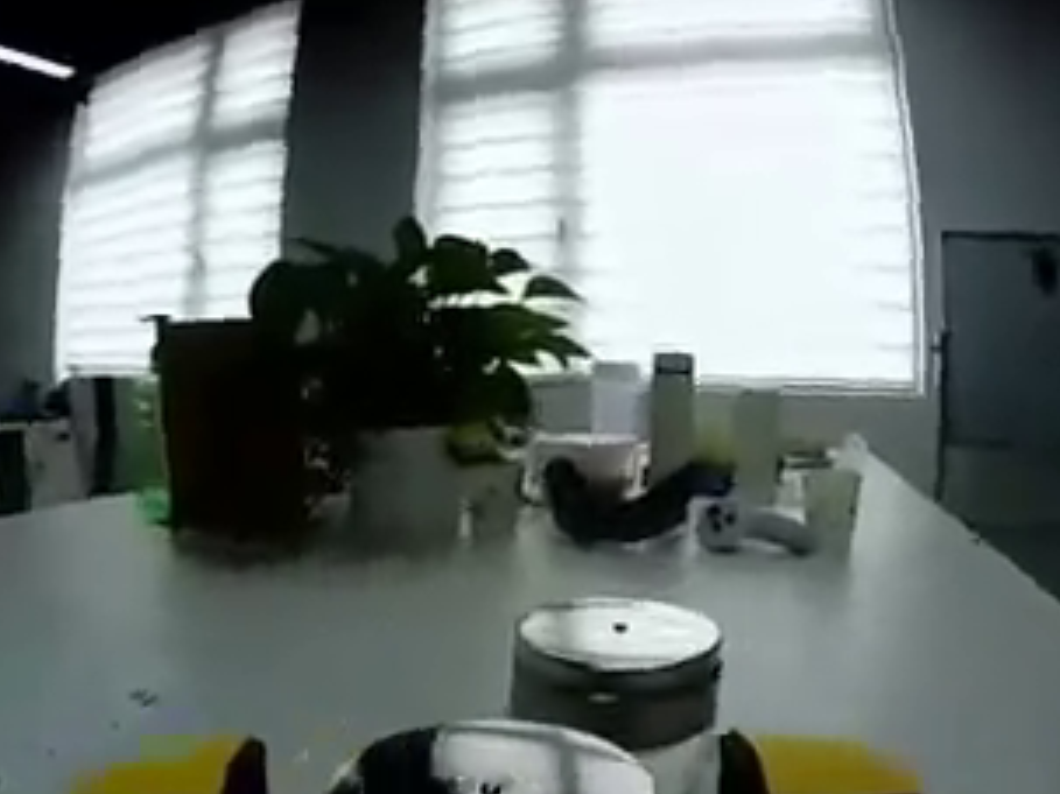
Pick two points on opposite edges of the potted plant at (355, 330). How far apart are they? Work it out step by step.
Actual span ≈ 32.4 cm
Edge pixels: (271, 270), (499, 434)
Span in the image = √((499 - 271)² + (434 - 270)²) = 281 px
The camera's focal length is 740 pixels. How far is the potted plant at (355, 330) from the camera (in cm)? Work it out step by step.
Depth = focal length × actual span / span in the image = 740 × 32.4 / 281 = 85.3 cm
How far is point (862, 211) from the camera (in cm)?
209.2
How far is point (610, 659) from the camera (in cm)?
16.5
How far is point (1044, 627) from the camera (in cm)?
43.8
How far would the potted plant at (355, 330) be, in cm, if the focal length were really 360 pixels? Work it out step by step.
Depth = focal length × actual span / span in the image = 360 × 32.4 / 281 = 41.5 cm
